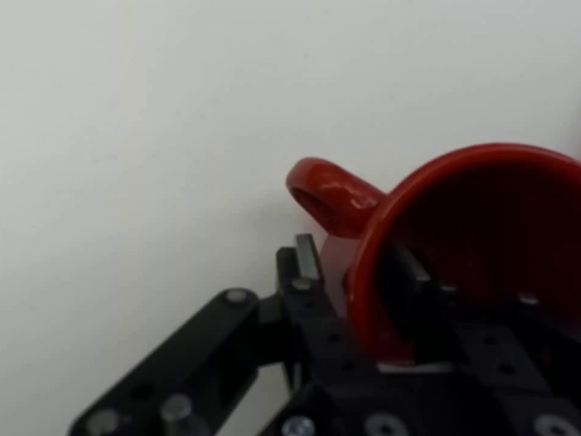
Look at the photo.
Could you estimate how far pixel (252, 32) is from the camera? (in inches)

Around 8.1 inches.

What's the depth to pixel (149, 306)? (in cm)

That's 19.2 centimeters.

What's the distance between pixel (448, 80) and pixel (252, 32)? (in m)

Best guess: 0.096 meters.

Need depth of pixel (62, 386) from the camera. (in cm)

Close to 18.6 centimeters.

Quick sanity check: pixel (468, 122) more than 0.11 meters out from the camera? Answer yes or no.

yes

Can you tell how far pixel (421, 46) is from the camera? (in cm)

Estimated at 21.6 centimeters.

